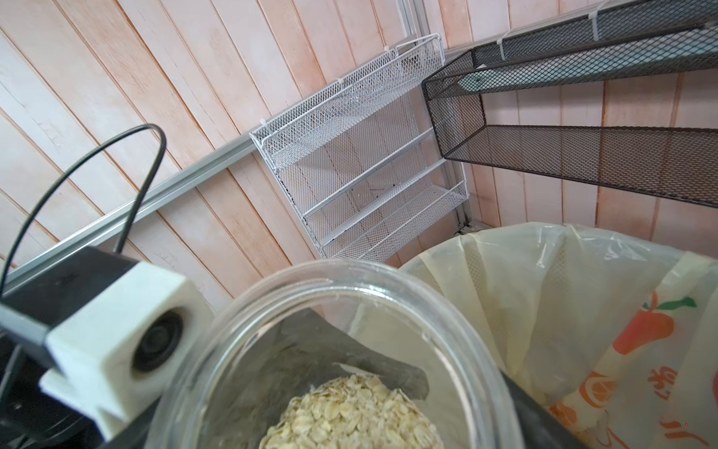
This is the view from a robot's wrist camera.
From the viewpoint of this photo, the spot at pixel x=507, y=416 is 2.6 in away.
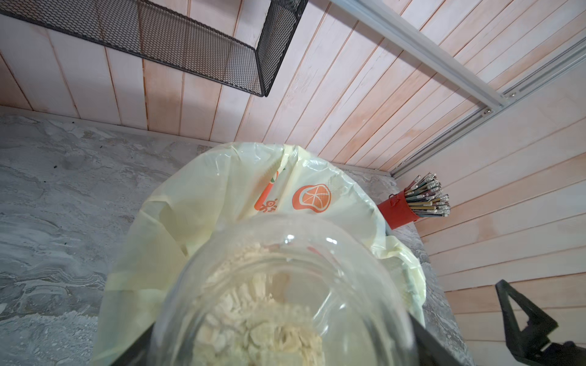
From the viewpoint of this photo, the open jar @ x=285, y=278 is 2.7 in away.
